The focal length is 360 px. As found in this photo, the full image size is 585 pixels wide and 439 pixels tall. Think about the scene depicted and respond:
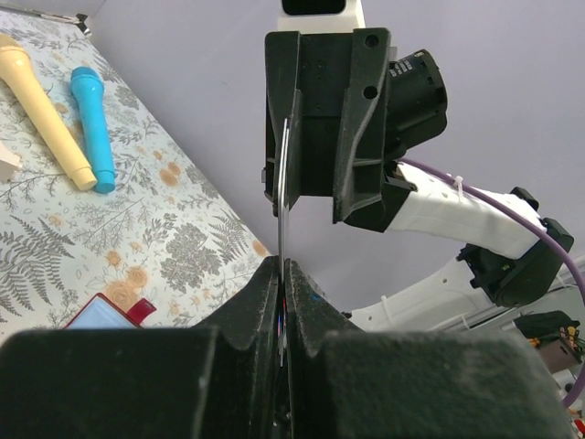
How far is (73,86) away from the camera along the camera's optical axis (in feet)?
1.842

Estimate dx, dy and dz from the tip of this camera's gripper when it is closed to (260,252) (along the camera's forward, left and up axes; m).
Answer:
(0.623, 0.053, -0.047)

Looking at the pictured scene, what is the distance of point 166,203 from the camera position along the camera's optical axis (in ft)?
2.018

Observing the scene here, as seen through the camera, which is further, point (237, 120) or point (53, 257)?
point (237, 120)

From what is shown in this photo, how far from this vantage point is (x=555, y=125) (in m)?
0.643

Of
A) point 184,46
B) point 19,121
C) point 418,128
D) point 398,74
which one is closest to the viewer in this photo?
point 398,74

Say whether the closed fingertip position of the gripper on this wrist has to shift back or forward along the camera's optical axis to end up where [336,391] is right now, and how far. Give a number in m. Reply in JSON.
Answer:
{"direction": "back", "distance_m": 0.118}

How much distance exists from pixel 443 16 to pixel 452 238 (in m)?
0.448

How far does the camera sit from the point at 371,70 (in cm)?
19.9

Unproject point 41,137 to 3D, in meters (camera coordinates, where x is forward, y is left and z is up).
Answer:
(0.482, 0.333, 0.115)

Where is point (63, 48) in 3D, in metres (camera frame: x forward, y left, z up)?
(0.636, 0.400, 0.313)

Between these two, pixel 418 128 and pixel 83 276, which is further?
pixel 83 276

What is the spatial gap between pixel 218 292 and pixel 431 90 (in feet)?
1.445

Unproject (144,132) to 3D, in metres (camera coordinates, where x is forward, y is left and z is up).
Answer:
(0.688, 0.272, 0.174)

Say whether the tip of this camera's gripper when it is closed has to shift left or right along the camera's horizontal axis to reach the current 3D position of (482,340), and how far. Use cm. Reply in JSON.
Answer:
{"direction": "right", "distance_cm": 2.0}

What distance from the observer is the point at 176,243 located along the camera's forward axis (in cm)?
57.8

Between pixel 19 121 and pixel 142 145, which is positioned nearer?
pixel 19 121

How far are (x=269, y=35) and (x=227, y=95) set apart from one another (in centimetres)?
57.0

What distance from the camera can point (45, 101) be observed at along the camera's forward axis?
18.70 inches

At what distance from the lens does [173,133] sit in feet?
2.603

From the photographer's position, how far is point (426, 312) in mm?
489

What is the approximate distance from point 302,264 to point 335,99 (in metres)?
0.672

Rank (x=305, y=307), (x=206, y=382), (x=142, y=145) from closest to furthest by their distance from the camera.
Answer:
(x=206, y=382)
(x=305, y=307)
(x=142, y=145)

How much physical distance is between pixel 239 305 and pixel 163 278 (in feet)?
1.491

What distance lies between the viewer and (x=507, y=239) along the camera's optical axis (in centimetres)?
40.2

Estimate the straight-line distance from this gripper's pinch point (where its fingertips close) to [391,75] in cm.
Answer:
20.8

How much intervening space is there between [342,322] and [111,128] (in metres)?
0.646
